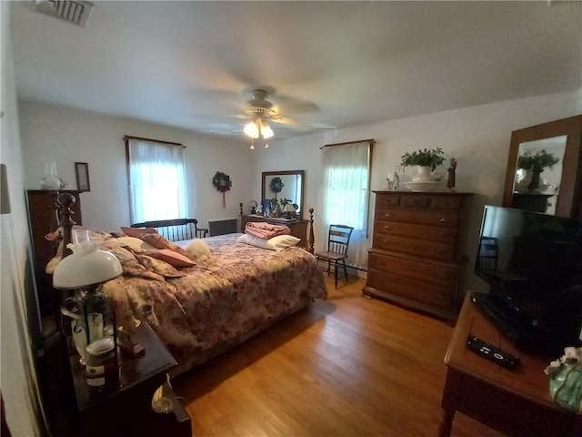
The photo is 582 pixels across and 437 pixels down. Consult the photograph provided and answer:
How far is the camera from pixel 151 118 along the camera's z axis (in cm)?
331

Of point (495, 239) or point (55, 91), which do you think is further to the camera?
point (55, 91)

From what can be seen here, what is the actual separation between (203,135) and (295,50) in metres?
3.11

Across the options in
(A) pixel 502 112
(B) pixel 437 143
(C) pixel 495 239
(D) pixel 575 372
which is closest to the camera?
(D) pixel 575 372

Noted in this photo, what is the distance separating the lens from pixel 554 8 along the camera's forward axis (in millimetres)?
1191

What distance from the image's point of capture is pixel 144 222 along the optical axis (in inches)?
139

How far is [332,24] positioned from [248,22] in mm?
476

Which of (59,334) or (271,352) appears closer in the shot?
(59,334)

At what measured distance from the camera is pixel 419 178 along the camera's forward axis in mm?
2727

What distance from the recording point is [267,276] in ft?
7.30

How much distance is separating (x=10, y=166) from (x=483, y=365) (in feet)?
8.40

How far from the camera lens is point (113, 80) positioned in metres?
2.11

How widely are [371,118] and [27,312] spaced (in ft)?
12.1

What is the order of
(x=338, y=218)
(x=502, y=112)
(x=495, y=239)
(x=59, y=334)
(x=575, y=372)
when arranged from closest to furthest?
(x=575, y=372) → (x=59, y=334) → (x=495, y=239) → (x=502, y=112) → (x=338, y=218)

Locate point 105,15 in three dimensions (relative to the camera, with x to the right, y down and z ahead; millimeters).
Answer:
(-1021, -1117, 1291)

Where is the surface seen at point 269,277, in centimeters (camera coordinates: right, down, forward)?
(-20, 56, 224)

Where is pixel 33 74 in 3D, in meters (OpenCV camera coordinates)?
(-2.18, -1.22, 1.98)

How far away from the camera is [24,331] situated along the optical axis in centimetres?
101

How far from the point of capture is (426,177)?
271 centimetres

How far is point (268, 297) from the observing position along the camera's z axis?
224 centimetres

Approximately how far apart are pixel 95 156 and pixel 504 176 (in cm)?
498

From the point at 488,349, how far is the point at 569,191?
53.1 inches

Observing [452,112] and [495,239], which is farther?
[452,112]
